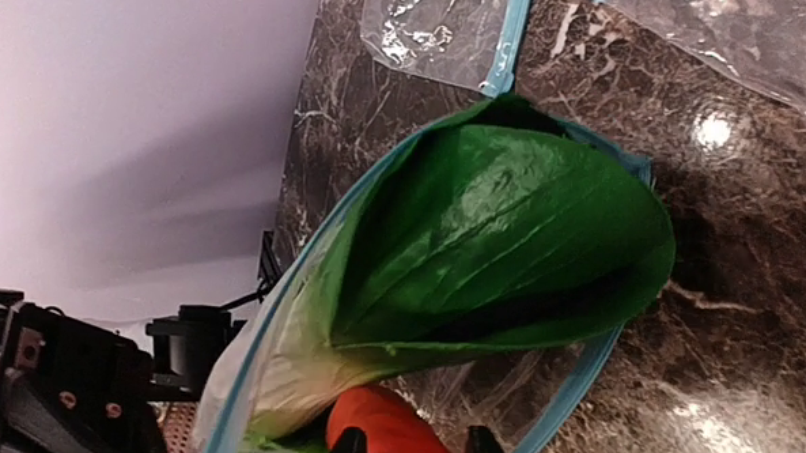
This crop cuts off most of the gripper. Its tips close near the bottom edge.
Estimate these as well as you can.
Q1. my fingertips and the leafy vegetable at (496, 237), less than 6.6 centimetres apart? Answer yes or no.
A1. yes

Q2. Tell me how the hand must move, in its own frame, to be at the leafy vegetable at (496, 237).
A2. 1.8 centimetres right / 3.7 centimetres up / 2.8 centimetres forward

